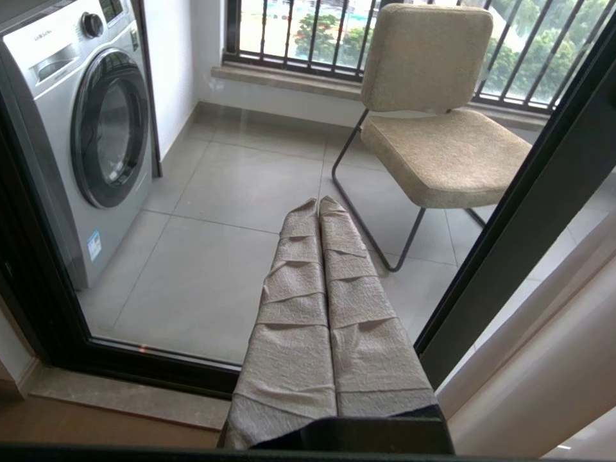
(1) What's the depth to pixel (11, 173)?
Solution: 0.6 m
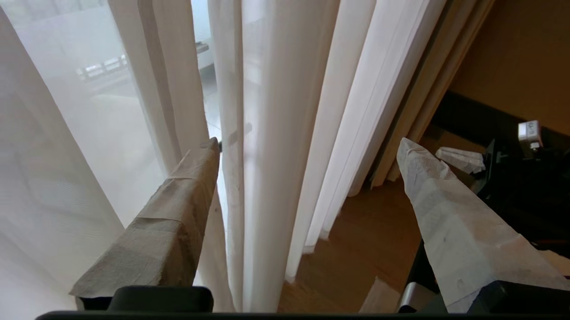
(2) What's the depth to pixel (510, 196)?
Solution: 0.4 m
